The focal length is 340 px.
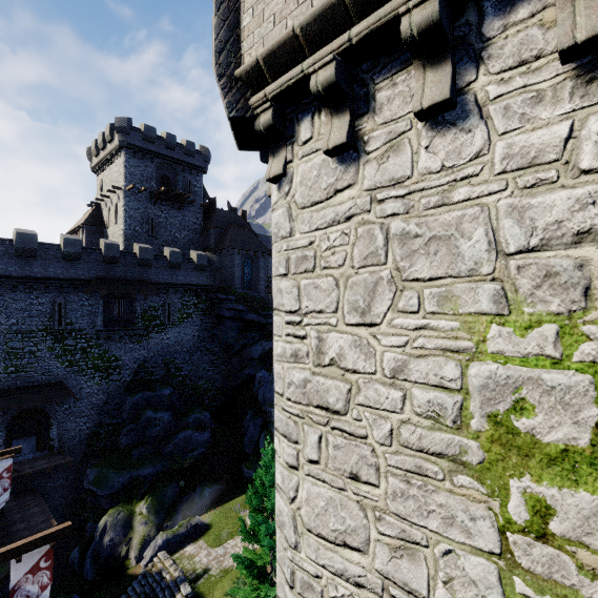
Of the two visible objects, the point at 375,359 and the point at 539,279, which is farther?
the point at 375,359

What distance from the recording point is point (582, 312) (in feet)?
7.14

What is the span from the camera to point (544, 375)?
2.32m

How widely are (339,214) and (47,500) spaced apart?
3563 cm

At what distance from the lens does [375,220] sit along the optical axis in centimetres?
324

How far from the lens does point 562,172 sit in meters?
2.24

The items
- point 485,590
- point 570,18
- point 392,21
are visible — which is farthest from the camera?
point 392,21

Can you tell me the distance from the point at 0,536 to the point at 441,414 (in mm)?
28074

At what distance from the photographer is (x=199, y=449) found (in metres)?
30.7

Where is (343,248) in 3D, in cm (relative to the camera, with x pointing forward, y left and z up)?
(351, -46, 53)

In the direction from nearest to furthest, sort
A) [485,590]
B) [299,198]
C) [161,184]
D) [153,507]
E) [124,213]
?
[485,590] < [299,198] < [153,507] < [124,213] < [161,184]

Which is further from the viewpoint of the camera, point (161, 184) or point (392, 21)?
point (161, 184)

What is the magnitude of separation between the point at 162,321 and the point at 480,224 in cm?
3556

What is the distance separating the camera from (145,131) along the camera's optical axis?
126 ft

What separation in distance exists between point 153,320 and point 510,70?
35.6 meters

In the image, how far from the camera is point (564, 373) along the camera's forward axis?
2.24m

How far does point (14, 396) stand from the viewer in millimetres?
25838

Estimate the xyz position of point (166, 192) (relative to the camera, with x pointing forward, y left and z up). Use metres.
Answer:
(39.93, 15.74, 12.67)

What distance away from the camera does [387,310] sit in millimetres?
3151

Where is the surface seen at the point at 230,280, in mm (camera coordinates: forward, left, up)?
(40607, 8213, 2318)

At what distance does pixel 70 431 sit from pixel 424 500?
3405cm

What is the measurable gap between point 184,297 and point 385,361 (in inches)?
1406

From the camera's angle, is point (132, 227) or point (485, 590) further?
point (132, 227)
